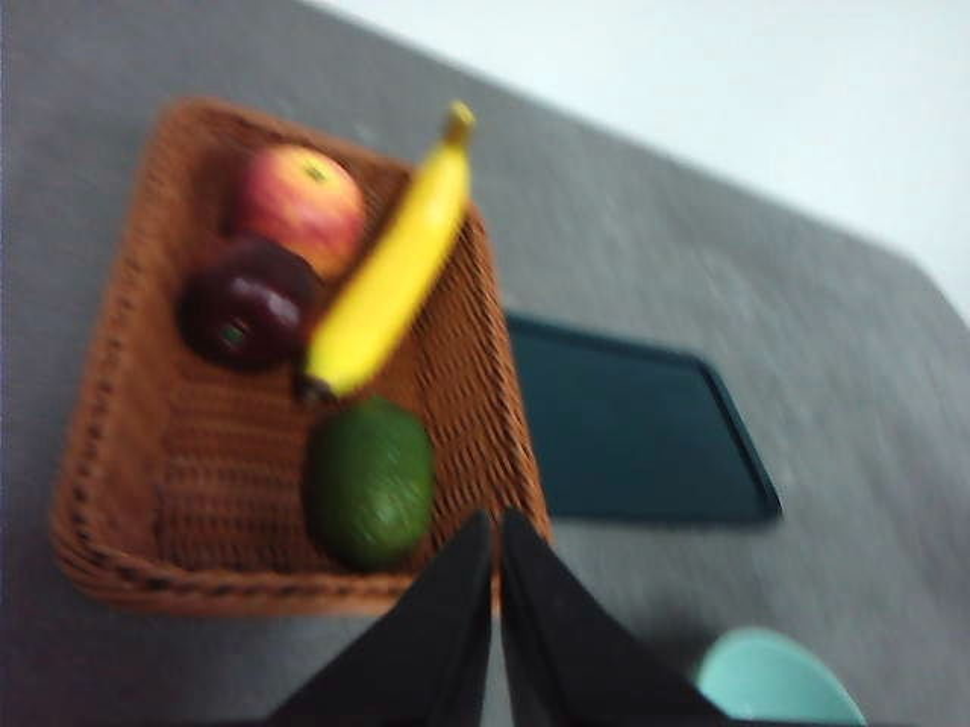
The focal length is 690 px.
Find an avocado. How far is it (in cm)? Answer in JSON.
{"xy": [367, 482], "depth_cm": 29.6}
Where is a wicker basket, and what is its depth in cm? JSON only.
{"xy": [106, 517], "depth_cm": 24.3}
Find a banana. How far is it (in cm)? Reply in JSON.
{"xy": [387, 265], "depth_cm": 38.7}
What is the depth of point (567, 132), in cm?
75.6
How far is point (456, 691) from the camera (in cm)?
8.3
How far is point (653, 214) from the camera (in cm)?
73.8
